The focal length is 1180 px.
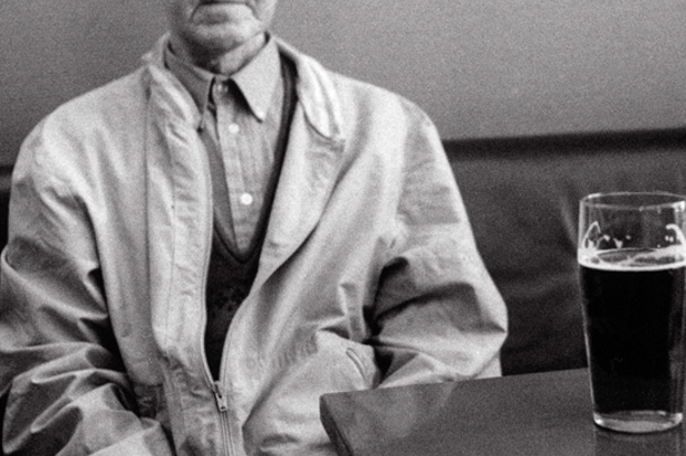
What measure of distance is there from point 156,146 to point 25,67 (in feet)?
1.50

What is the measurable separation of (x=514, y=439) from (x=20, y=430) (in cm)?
73

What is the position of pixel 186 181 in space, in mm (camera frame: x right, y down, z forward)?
(-190, -57, 1456)

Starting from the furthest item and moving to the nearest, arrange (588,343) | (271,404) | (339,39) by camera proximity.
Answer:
1. (339,39)
2. (271,404)
3. (588,343)

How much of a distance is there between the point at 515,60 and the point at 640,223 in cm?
112

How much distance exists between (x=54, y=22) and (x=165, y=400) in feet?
2.32

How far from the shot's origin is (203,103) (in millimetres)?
1521

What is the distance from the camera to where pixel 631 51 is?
6.63ft

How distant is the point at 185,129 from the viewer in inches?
58.3

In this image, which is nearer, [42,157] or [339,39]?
[42,157]

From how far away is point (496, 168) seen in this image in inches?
67.2

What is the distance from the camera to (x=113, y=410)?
1370mm

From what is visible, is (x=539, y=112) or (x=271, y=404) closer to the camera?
(x=271, y=404)

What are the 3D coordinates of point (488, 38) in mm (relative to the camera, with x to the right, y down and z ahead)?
(243, -318, 1971)

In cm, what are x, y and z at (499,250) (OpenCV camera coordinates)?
(22, 3, 169)

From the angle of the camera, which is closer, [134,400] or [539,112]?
[134,400]

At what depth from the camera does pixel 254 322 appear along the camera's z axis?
1.43m

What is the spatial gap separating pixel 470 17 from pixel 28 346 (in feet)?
3.05

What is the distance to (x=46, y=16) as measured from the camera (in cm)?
183

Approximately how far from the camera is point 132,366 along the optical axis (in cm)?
145

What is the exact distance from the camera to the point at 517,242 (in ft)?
5.57

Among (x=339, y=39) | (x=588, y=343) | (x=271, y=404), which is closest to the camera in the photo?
(x=588, y=343)

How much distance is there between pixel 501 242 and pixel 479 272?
0.59 feet
